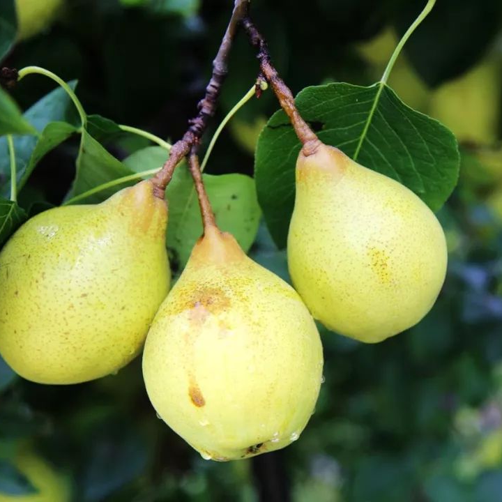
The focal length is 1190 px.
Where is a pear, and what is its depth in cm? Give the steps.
Position in the image: (233, 354)
Opposite edges: (213, 226), (247, 456)
Size in pixels = √((247 - 213)² + (456 - 226)²) = 232 px
Physical size ≈ 8.4 cm
Depth = focal length × physical size / size in pixels = 1190 × 8.4 / 232 = 43.1 cm
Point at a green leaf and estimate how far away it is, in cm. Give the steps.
Position in the image: (350, 129)
Opposite edges: (256, 155), (454, 138)
Size in pixels = √((454 - 256)² + (155 - 138)²) = 199 px
Physical size ≈ 8.2 cm
Depth = focal length × physical size / size in pixels = 1190 × 8.2 / 199 = 49.0 cm
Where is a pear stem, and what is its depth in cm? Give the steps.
Position in the image: (281, 89)
Opposite edges: (243, 17), (313, 153)
Size in pixels = √((313 - 243)² + (153 - 17)²) = 153 px
Physical size ≈ 5.9 cm
Depth = focal length × physical size / size in pixels = 1190 × 5.9 / 153 = 45.9 cm
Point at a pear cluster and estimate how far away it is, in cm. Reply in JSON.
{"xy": [217, 301], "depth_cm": 43.2}
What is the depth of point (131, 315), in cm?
45.1
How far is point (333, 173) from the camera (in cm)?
46.0
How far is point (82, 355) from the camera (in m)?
0.448
